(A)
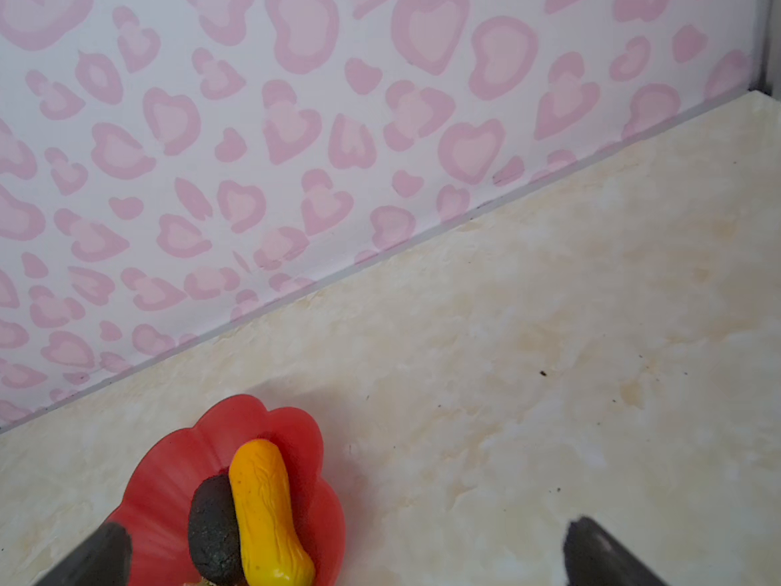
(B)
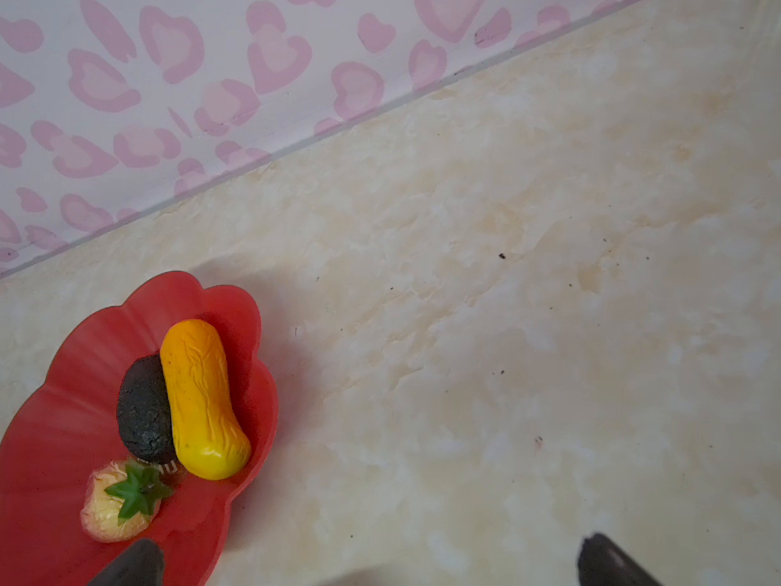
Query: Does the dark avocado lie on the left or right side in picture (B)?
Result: left
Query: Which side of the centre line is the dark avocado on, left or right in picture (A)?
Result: left
